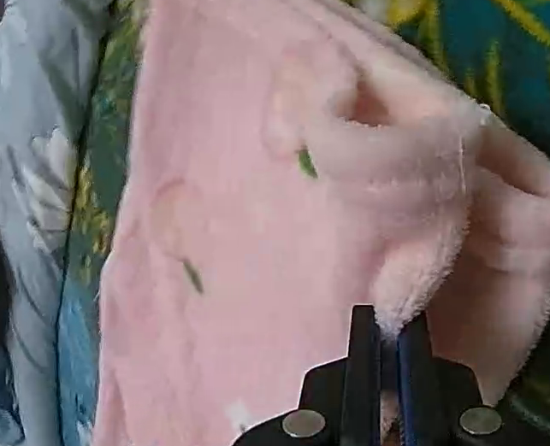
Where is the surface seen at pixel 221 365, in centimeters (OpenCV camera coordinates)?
(-2.6, 6.5, 23.7)

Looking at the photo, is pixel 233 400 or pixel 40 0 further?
pixel 40 0

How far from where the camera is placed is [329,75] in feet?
0.512

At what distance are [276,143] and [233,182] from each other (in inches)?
1.34

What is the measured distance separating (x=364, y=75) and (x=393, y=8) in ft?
0.121

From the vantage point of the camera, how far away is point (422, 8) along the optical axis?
158 millimetres

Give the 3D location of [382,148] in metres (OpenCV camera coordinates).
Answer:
(0.026, -0.018, 0.124)

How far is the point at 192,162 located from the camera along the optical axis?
0.233 m

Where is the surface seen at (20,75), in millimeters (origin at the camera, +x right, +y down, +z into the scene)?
(-210, -112, 379)

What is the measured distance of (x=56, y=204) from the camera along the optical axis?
0.423m

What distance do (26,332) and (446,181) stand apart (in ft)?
1.651

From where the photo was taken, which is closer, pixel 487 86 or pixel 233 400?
pixel 487 86

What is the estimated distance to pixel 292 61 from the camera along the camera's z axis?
0.566ft

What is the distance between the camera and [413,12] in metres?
0.161

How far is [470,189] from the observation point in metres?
0.124

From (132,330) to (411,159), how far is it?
228 mm

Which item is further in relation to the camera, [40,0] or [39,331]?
[39,331]

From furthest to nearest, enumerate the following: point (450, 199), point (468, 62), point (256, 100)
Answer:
point (256, 100), point (468, 62), point (450, 199)

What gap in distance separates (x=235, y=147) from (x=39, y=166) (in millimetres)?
269

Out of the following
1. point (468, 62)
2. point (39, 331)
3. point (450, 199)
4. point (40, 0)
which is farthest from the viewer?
point (39, 331)

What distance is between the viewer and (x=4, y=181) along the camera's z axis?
45.4 cm

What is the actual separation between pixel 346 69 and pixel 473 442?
0.113 m

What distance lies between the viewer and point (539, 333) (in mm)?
134
